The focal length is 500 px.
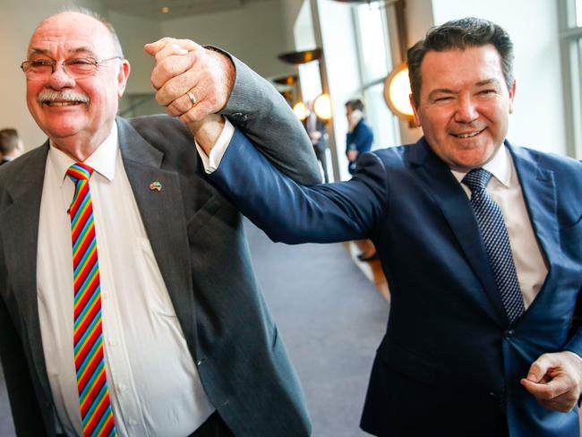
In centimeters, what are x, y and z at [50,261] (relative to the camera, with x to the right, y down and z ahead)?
(-64, 11, 133)

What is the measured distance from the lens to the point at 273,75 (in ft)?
50.0

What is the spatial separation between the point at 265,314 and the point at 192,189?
0.41 metres

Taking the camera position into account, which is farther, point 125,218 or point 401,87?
point 401,87

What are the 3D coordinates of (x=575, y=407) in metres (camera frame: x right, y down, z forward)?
(0.71, 0.47, 1.25)

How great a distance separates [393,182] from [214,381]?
69 cm

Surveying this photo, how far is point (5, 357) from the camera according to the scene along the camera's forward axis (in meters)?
1.39

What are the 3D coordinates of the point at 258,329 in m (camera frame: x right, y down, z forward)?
(-0.09, 0.30, 1.35)

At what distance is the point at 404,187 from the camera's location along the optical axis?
4.11ft

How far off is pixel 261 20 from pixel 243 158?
593 inches

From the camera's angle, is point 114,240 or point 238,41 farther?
point 238,41

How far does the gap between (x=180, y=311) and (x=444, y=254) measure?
0.66 m

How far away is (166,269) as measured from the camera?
125 cm

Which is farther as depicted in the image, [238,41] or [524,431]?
[238,41]

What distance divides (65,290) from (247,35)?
14.8 m

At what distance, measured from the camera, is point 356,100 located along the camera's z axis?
18.7ft

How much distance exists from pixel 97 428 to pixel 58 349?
0.75ft

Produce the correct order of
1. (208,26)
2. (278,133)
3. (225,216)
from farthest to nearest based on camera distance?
(208,26) > (225,216) > (278,133)

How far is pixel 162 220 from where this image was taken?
1.28 m

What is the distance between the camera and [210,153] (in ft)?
3.32

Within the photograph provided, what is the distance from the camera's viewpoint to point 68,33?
127 centimetres

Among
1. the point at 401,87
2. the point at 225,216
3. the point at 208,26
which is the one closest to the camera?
the point at 225,216

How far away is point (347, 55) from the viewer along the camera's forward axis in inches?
326
